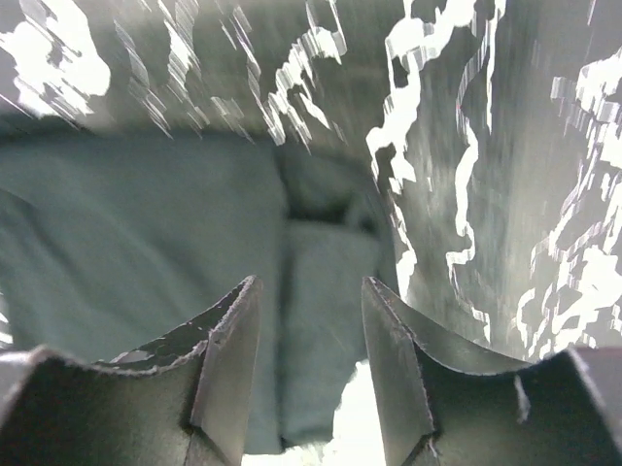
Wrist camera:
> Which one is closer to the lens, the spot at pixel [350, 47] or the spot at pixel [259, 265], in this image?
The spot at pixel [350, 47], I think.
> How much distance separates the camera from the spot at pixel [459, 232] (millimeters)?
236 millimeters from the camera.
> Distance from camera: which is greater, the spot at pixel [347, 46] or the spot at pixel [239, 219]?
Farther: the spot at pixel [239, 219]
